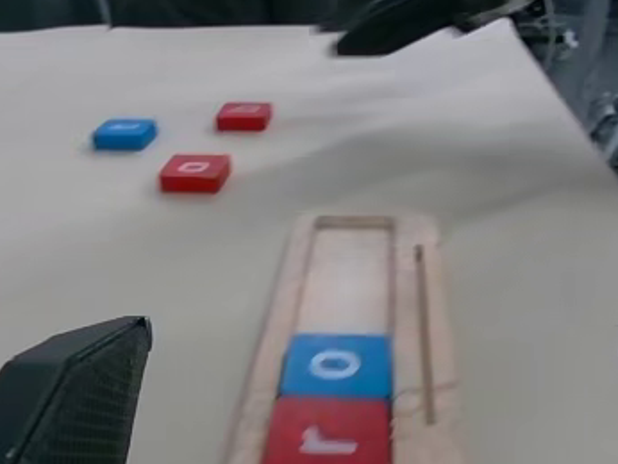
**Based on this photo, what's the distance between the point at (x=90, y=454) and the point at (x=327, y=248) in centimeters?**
20.8 centimetres

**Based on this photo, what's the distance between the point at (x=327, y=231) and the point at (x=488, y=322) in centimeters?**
7.9 centimetres

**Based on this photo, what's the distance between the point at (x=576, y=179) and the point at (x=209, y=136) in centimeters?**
21.5 centimetres

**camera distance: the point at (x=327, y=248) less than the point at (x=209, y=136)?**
yes

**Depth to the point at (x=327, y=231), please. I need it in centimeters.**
29.5 centimetres

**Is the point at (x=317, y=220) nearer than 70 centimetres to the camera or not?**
yes

